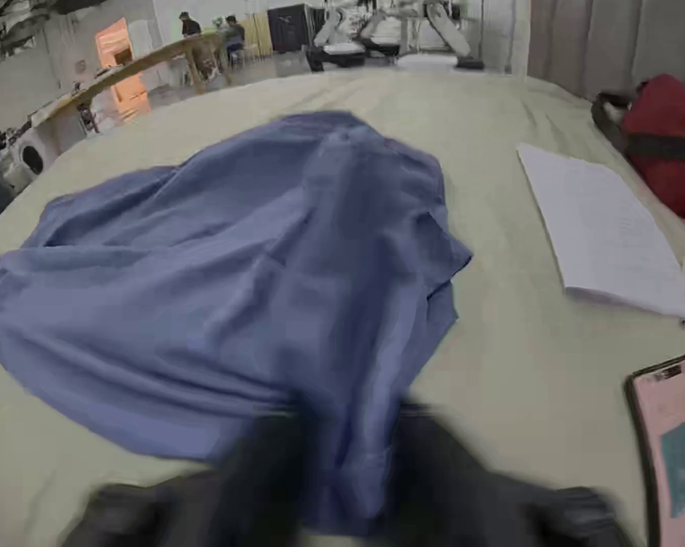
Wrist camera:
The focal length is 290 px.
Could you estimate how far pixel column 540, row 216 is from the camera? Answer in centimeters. 20.0 cm
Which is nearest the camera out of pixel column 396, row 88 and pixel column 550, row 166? pixel column 550, row 166
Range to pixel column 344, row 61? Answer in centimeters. 288.6 cm
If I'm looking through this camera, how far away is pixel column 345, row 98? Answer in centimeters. 47.4 cm
